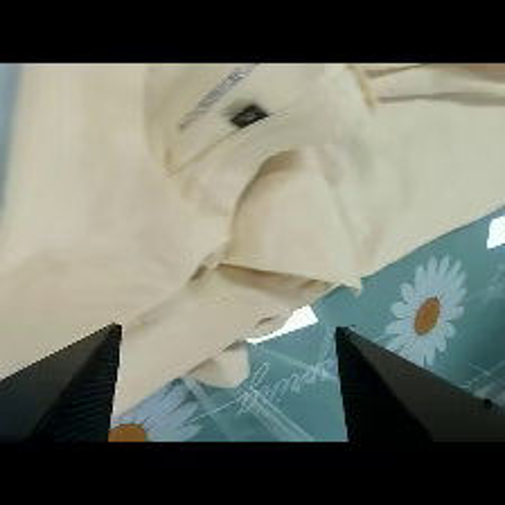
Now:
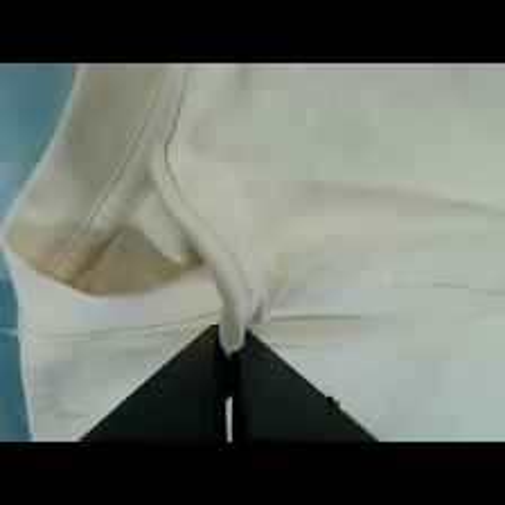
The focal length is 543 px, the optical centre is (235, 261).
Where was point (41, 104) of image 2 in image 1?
out of view
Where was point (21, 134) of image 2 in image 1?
out of view
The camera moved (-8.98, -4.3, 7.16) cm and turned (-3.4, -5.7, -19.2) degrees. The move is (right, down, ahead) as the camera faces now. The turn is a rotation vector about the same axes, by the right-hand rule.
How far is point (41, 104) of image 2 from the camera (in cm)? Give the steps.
Same point in image 1: out of view, so can't triangulate
Depth: about 14.4 cm
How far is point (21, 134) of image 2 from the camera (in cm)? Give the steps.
Same point in image 1: out of view, so can't triangulate
Depth: about 14.6 cm
